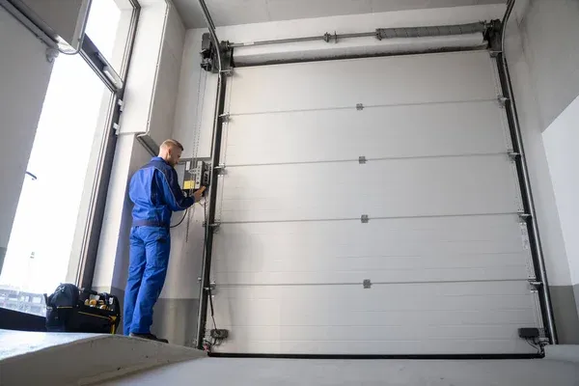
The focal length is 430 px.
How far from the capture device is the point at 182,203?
432 cm

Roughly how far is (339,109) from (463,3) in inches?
84.4

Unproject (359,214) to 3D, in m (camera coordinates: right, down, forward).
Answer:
(0.77, 0.24, 4.78)

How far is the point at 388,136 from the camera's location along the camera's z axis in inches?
199

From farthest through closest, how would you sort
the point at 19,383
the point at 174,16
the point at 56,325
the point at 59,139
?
the point at 174,16 > the point at 59,139 > the point at 56,325 > the point at 19,383

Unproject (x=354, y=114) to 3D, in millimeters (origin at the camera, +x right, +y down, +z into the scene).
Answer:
(781, -943, 5215)

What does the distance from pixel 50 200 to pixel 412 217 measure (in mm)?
3552

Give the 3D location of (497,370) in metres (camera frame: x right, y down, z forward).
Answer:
(1.19, 1.01, 2.48)

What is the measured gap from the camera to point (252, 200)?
16.5 ft

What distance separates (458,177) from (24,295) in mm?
4313

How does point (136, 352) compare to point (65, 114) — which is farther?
point (65, 114)

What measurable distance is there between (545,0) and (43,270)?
5.81m

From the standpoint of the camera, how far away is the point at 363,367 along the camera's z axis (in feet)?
8.48

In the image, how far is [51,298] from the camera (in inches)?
130

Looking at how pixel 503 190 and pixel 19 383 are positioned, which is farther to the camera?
pixel 503 190

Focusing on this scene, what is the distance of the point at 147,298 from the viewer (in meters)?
3.86

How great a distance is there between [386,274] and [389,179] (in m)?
1.07

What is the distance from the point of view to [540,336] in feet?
13.7

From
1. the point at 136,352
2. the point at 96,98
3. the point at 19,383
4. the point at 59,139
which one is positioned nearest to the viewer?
the point at 19,383

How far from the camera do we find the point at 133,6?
17.6 feet

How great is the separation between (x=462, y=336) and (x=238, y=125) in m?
3.41

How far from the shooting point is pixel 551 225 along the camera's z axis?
453 cm
